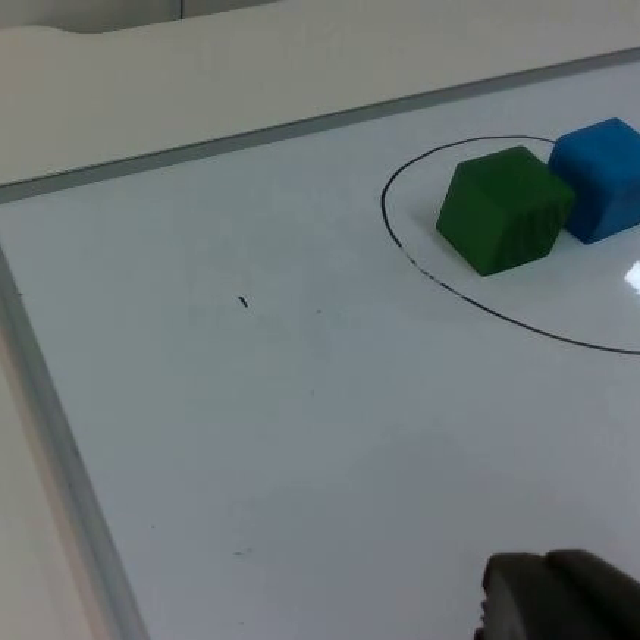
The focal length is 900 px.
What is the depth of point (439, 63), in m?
0.698
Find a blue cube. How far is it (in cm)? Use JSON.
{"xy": [604, 160], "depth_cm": 53.5}
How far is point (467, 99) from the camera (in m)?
0.664
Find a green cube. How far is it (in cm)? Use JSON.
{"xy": [505, 209], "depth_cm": 50.9}
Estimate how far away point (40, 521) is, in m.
0.429
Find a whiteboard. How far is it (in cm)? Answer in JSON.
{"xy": [307, 417], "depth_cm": 47.2}
